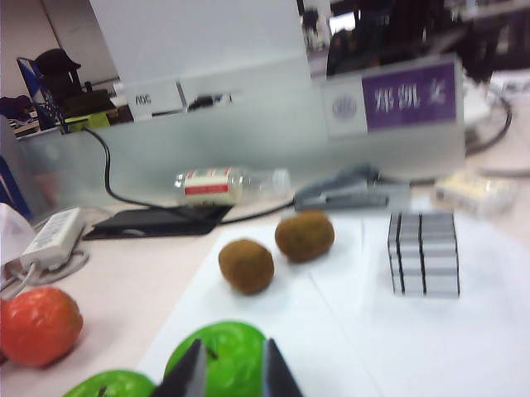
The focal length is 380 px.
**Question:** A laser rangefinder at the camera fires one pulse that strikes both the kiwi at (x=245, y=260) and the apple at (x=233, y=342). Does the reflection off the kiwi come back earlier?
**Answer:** no

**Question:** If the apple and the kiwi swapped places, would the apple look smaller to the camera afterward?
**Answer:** yes

